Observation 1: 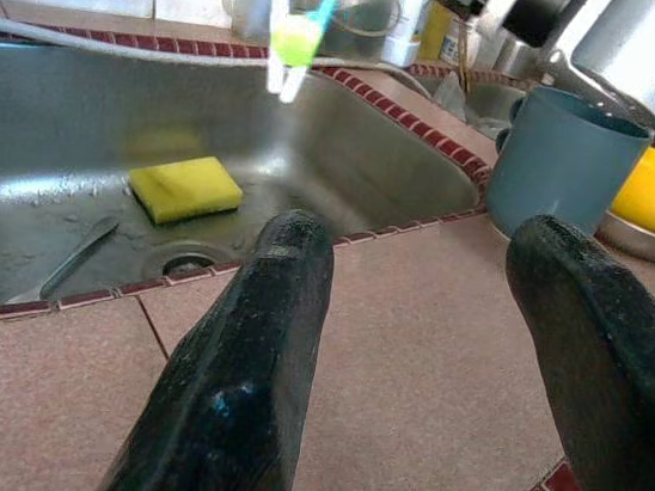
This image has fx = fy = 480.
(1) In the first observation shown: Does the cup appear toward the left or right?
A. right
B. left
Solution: A. right
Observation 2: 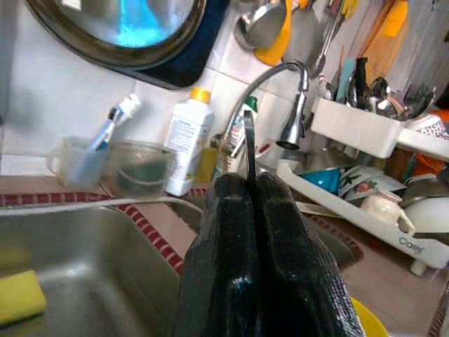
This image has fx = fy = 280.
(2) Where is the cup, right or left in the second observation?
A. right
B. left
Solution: B. left
